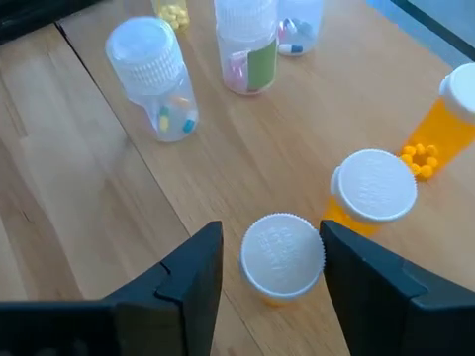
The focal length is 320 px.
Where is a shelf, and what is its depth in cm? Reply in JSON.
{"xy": [249, 148], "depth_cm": 18.7}
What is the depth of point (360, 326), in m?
0.08
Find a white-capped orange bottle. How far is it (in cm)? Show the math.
Position in the image: (283, 254)
Edge pixels: (252, 286), (312, 226)
Apparent span = sqrt((312 - 252)^2 + (286 - 226)^2) = 85 px
Real span: about 2.5 cm
Distance from the camera = focal length * real span / apparent span = 320 * 2.5 / 85 = 9.4 cm
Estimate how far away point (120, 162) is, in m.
0.35
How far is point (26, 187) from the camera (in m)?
0.34
